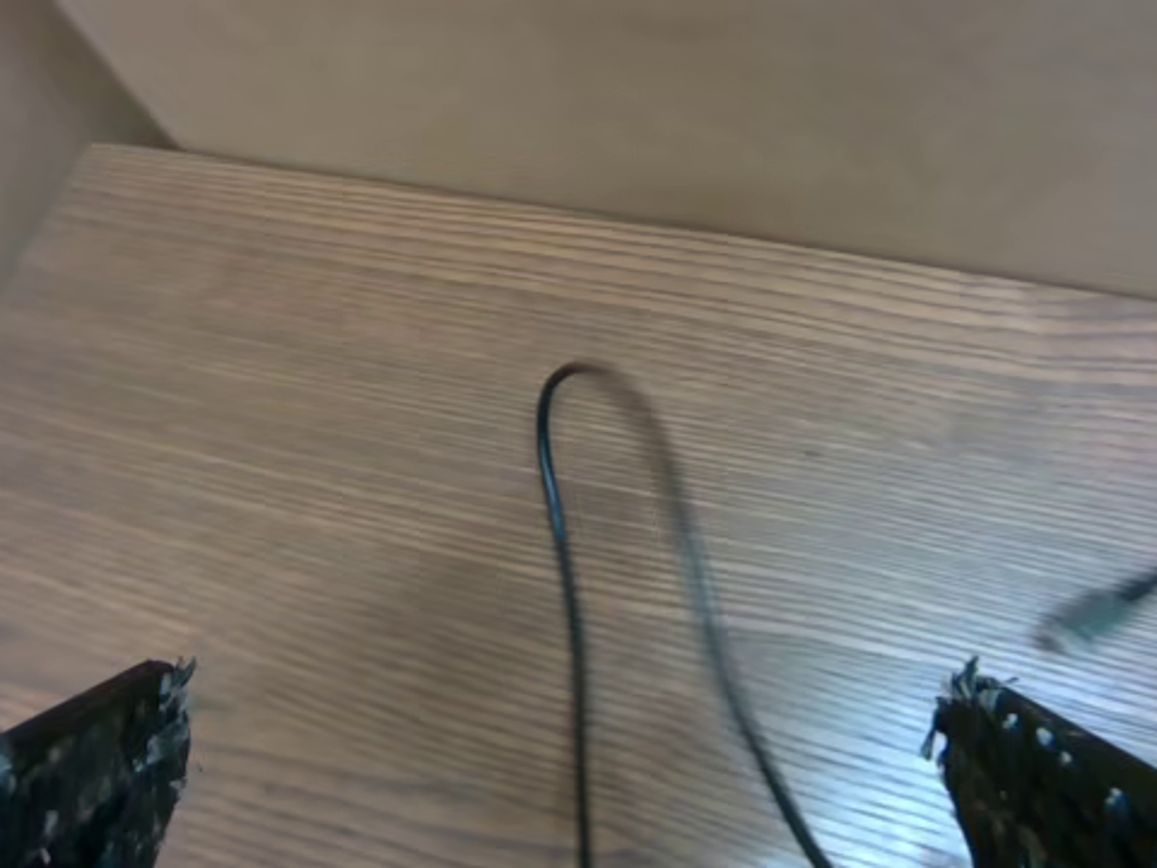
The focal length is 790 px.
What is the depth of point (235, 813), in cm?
30.0
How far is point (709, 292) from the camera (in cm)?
35.1
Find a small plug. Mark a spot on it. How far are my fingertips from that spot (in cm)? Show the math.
Where the fingertips would meet: at (568, 712), depth ≈ 9.5 cm
Small plug: at (1095, 613), depth ≈ 27.9 cm
Ahead = object depth - fingertip depth = 27.9 - 9.5 = 18.4 cm
Right of the fingertips ≈ 18.8 cm
Down from the fingertips ≈ 3.0 cm
Distance = √(ahead² + right² + down²) = √(18.4² + 18.8² + 3.0²) = 26.5 cm
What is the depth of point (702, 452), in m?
0.325
